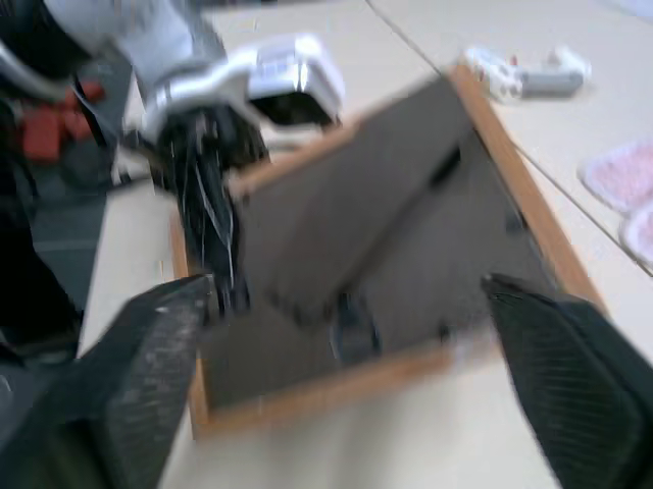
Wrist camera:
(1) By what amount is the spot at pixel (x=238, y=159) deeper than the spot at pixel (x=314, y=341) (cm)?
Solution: approximately 4.7 cm
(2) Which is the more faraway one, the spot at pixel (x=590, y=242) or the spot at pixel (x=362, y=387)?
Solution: the spot at pixel (x=590, y=242)
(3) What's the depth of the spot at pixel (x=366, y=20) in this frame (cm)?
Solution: approximately 60.0 cm
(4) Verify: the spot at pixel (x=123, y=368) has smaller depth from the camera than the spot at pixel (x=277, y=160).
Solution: yes
